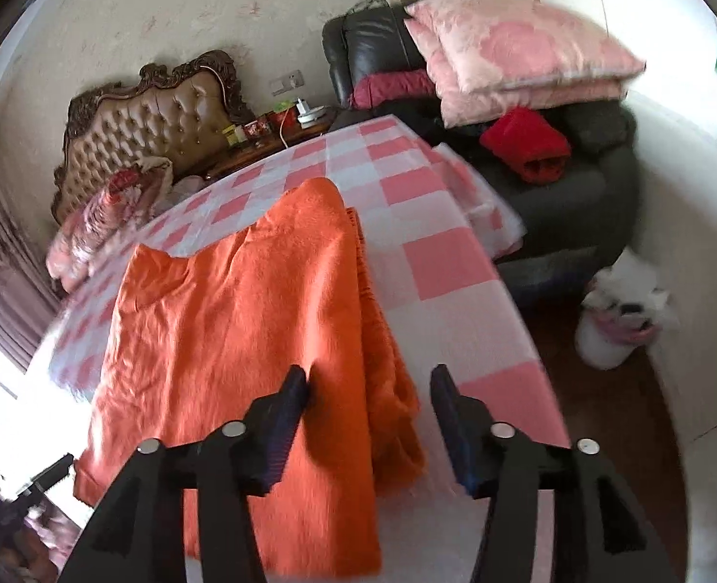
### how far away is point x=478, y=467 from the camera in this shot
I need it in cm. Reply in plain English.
Point x=478, y=467 is at a depth of 6.1 cm.

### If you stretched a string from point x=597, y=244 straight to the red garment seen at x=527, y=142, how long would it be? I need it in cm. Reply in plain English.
A straight line from point x=597, y=244 to the red garment seen at x=527, y=142 would be 32.8 cm long.

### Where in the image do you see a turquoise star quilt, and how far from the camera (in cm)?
No turquoise star quilt in view, so I can't say.

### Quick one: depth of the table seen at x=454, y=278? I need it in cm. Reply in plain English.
The distance from the camera to the table seen at x=454, y=278 is 17.1 cm.

